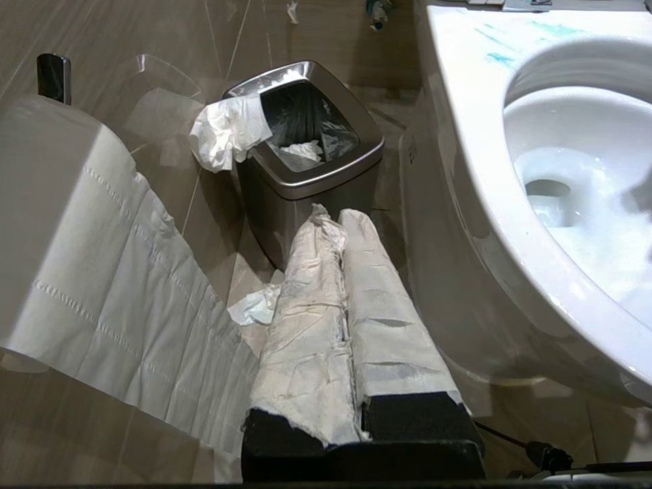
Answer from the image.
Question: Work out how far the spot at (x=70, y=26) is from the camera's viewpoint.
Answer: 29.5 centimeters.

Question: Can you tell how far the spot at (x=123, y=233) is from the camera?
Answer: 20.3 centimeters.

Question: Quick one: depth of the spot at (x=539, y=445)?
Answer: 57.9 centimeters.

Question: So how far away from us is the spot at (x=614, y=285) in this picture?
Answer: 54.5 centimeters.

Question: How far does the camera sit from the spot at (x=586, y=121)?
Answer: 61.5 centimeters.

Question: Find the distance between the spot at (x=46, y=399) and the spot at (x=123, y=233).
Answer: 17.2 centimeters.

